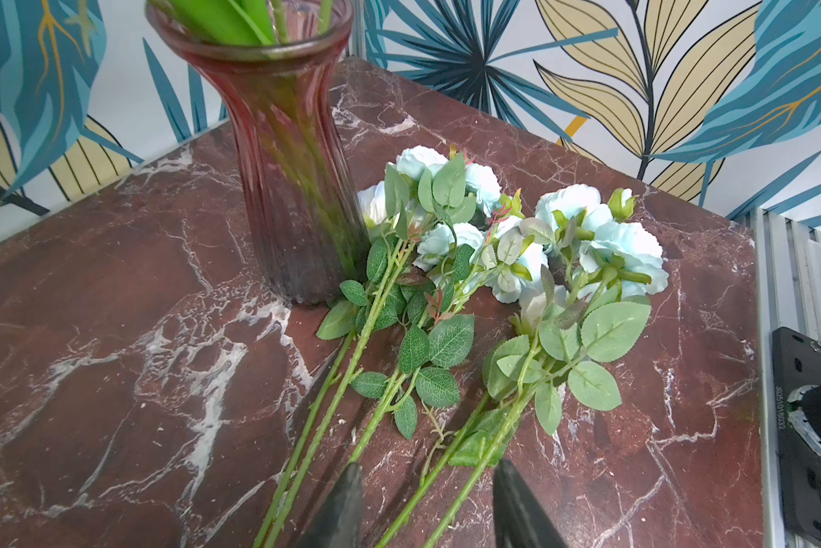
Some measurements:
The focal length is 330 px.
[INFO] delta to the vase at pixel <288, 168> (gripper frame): 0.097 metres left, 0.051 metres up and 0.179 metres forward.
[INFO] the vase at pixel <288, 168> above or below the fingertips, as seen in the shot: Above.
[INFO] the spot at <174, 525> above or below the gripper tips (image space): Below.
